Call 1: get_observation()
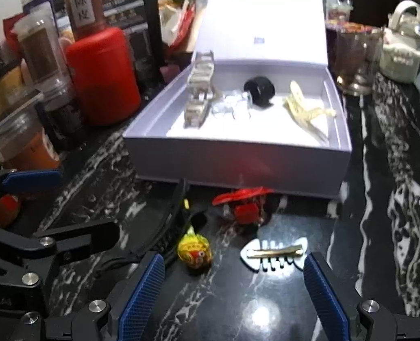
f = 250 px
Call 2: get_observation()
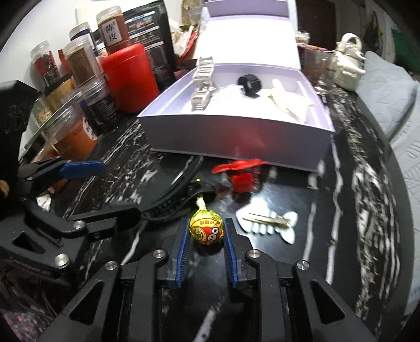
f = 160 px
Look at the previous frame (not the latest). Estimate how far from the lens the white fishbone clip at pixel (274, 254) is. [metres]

The distance from the camera to the white fishbone clip at pixel (274, 254) is 0.185 m.

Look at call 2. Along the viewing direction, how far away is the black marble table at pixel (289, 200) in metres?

The range from the camera to the black marble table at pixel (289, 200) is 0.144 m.

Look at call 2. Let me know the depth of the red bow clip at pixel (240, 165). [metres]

From the lens, the red bow clip at pixel (240, 165) is about 0.138 m away.

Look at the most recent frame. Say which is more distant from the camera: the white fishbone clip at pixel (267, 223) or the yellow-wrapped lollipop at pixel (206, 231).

From the camera's viewpoint, the farther of the white fishbone clip at pixel (267, 223) and the yellow-wrapped lollipop at pixel (206, 231) is the white fishbone clip.

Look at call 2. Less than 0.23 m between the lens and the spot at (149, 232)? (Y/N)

Y

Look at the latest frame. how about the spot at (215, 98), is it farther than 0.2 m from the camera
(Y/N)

Y

